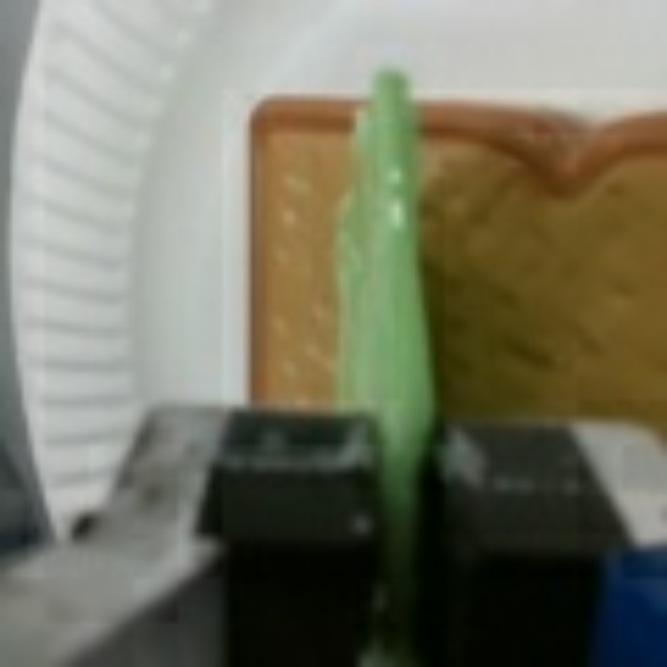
How far does point (252,297) lie from the point of view of this shot (cm)? Digits only. 13.8
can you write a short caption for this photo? a gripper holds a thin green item over a bread-shaped slice on a white plate.
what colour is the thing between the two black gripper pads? green
am i right that the white paper plate at (125,280) is further from camera than the toast square at (530,280) Yes.
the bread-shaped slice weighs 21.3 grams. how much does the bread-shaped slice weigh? the bread-shaped slice weighs 21.3 grams.
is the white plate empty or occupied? occupied
how far apart the white paper plate at (125,280) and the toast square at (530,280)
Give it in cm. Digits only. 10.0
